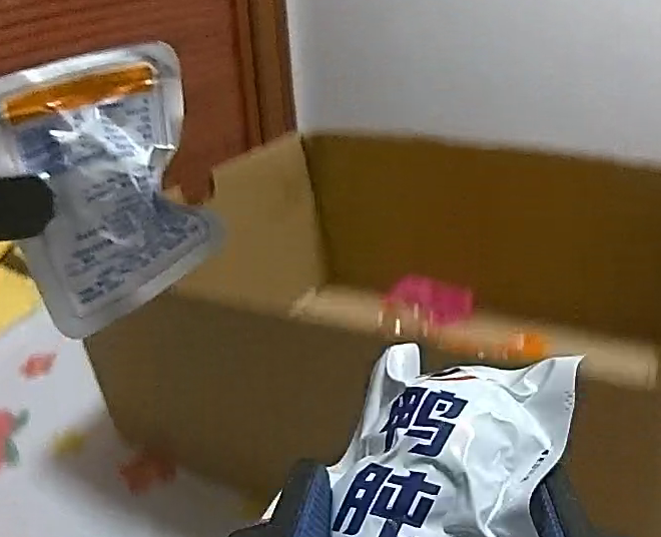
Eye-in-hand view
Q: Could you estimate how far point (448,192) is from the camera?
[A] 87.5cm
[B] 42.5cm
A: B
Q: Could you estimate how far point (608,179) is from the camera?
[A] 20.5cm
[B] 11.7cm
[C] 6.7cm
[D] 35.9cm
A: D
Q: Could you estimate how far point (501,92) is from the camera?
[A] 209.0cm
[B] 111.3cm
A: A
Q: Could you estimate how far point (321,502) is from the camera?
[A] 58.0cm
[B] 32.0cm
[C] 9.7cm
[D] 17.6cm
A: C
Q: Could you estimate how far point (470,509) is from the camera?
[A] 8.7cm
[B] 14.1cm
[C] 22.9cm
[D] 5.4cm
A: A
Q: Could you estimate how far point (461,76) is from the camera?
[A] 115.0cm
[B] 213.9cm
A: B
